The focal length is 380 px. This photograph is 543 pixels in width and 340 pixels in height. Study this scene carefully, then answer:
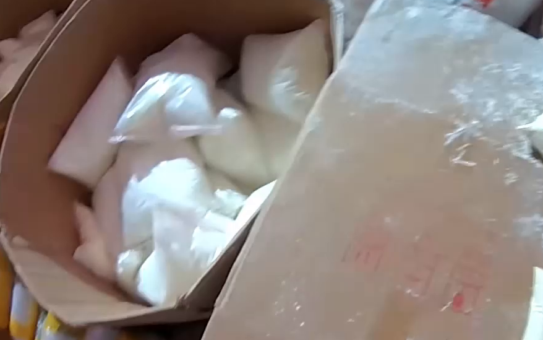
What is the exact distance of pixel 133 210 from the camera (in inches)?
35.80

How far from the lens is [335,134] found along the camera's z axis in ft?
1.848

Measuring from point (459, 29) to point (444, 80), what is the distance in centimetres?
11.6

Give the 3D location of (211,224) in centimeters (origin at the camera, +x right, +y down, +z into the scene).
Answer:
(-13.4, 11.7, 83.2)

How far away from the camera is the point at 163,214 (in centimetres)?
79.2

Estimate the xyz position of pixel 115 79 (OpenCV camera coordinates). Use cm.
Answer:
(-40.5, -23.0, 89.6)

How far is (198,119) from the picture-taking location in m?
0.864

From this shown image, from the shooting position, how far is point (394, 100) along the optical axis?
565 mm

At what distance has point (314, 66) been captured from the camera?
32.07 inches

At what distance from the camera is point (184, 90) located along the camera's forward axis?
2.886 feet

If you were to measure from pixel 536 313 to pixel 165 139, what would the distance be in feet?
2.731

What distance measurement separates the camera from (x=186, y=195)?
2.933 ft

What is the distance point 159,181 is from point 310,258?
509 mm

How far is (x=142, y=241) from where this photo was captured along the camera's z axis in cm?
92.2

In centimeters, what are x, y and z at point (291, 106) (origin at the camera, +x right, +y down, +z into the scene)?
(4.6, -15.5, 92.9)
